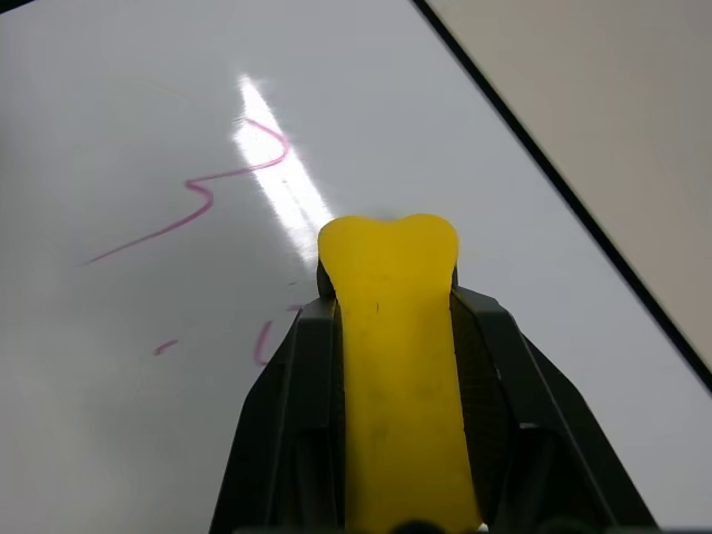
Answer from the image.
* **the eraser at pixel [398, 356] distance from lens:** 8.7 cm
* **d(the eraser at pixel [398, 356], the spot at pixel [283, 377]):** 2.8 cm
* **the spot at pixel [534, 170] z distance from camera:** 14.5 cm
* **distance from the spot at pixel [245, 407] to the spot at pixel [447, 315]:** 4.7 cm
